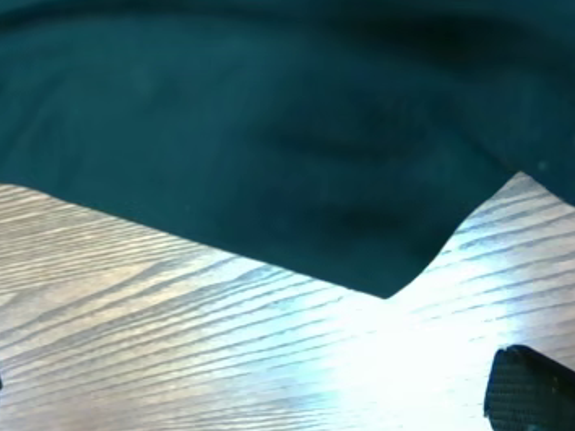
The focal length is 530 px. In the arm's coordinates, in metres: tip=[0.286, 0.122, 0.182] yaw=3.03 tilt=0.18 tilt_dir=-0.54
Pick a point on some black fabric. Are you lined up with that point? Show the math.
Black fabric: at (270, 67)
Where the gripper would land: (305, 124)
Offset right in the picture ≈ -0.018 m
Offset up in the picture ≈ 0.028 m
Picture right, in the arm's axes = (cos(yaw), sin(yaw)) = (cos(3.03), sin(3.03)) = (-0.994, 0.111)
Picture up, in the arm's axes = (-sin(yaw), cos(yaw)) = (-0.111, -0.994)
Move = offset right * picture right + offset up * picture up = -0.018 * (-0.994, 0.111) + 0.028 * (-0.111, -0.994) = (0.015, -0.030) m
Goal = tip + move = (0.286, 0.122) + (0.015, -0.030) = (0.301, 0.092) m
Length of the move = sqrt(0.015^2 + (-0.030)^2) = 0.034 m
Lined up (within 0.02 m)? 0.034 >= 0.02, so no
